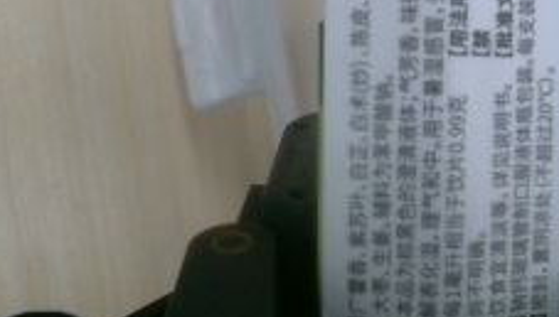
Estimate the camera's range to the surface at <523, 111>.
about 63 millimetres
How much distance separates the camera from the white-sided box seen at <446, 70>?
about 63 millimetres
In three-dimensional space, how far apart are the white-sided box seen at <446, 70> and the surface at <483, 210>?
about 18 millimetres
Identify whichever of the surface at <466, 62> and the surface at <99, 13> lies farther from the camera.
the surface at <99, 13>
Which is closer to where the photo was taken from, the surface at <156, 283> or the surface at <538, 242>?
the surface at <538, 242>
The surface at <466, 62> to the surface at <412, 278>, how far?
about 28 millimetres
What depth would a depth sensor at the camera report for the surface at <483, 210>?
about 65 millimetres
